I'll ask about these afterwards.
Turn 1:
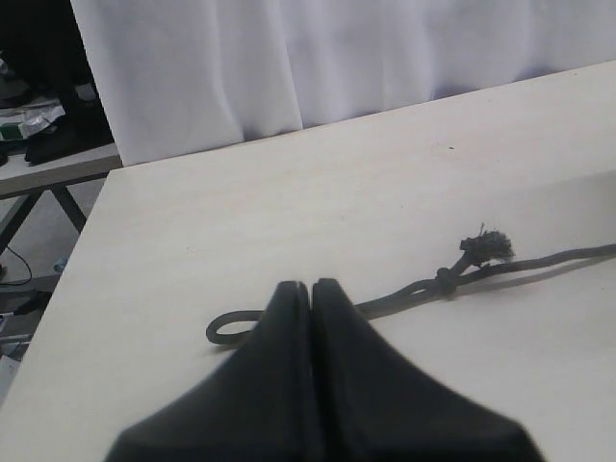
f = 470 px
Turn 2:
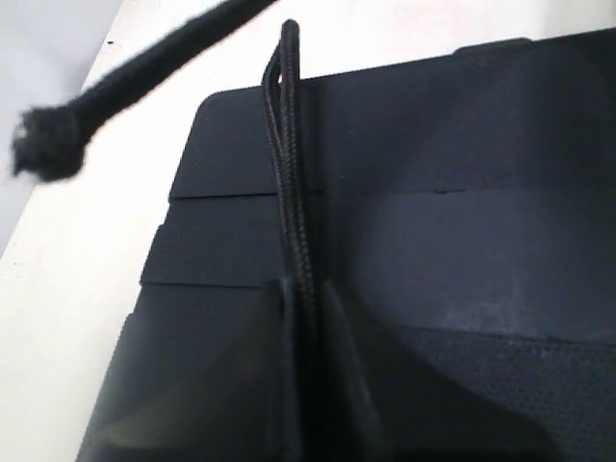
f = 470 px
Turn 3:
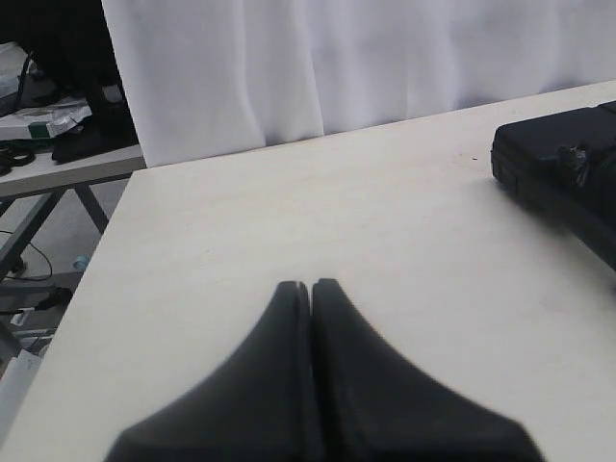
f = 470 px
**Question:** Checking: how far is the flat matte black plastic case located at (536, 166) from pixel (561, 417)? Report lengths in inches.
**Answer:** 8.8

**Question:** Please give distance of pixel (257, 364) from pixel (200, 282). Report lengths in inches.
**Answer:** 15.3

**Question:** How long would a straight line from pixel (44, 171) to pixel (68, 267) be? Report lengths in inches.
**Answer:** 42.2

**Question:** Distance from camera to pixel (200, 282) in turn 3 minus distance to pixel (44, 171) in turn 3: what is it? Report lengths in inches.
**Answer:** -12.4

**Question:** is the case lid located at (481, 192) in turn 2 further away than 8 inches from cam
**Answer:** No.

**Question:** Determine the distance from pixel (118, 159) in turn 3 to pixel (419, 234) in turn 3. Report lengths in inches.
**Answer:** 20.6

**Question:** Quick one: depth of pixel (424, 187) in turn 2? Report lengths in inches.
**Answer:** 6.1

